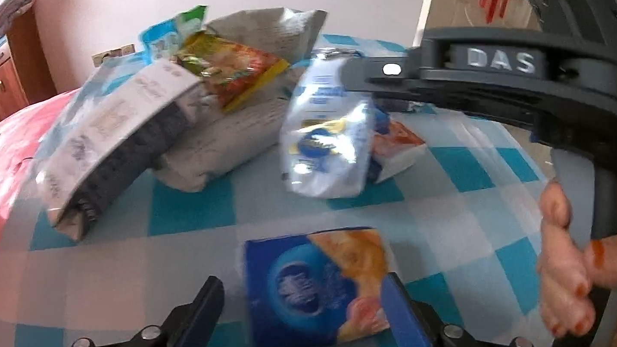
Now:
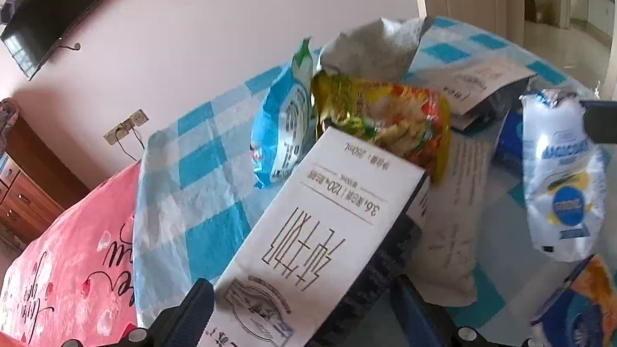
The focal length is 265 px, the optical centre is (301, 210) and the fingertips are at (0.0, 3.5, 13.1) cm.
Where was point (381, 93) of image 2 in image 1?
[226, 48]
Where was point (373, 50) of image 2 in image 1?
[264, 29]
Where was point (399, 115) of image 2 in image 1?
[231, 65]
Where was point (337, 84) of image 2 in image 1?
[206, 39]
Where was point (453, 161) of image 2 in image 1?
[257, 106]
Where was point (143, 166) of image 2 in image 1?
[91, 77]
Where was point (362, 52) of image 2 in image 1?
[252, 28]
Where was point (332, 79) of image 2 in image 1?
[206, 36]
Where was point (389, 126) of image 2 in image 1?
[212, 66]
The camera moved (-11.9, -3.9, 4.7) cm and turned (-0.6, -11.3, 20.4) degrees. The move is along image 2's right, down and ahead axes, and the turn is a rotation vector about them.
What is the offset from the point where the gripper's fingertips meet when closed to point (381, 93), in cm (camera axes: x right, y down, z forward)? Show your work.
In image 1: (226, 48)
Lens distortion: too large to triangulate
Depth: about 15.1 cm
Right of the camera: about 5.1 cm
Down from the camera: about -7.4 cm
Offset = (right, down, depth) - fingertips = (5.1, -7.4, 15.1) - (0.0, 3.5, 13.1) = (5.1, -10.9, 2.0) cm
Between the fingers? no
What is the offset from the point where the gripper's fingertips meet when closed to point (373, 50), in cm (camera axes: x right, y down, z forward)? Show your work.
In image 1: (264, 29)
Lens distortion: too large to triangulate
Depth: about 18.3 cm
Right of the camera: about 5.9 cm
Down from the camera: about -13.1 cm
Offset = (right, down, depth) - fingertips = (5.9, -13.1, 18.3) - (0.0, 3.5, 13.1) = (5.9, -16.6, 5.2) cm
Between the fingers? no
